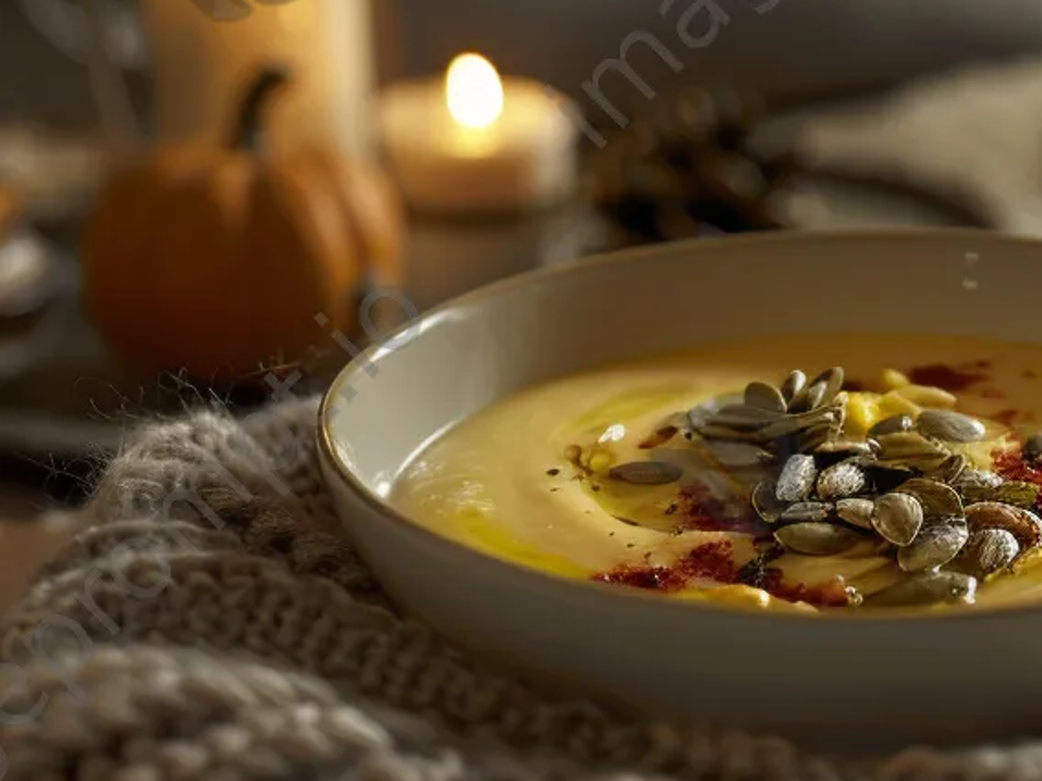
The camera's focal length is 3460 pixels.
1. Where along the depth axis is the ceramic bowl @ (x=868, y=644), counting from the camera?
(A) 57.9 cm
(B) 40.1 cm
A
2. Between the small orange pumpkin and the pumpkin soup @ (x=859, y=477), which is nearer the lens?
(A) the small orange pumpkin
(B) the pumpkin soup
B
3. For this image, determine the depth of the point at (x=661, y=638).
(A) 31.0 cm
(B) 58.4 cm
B
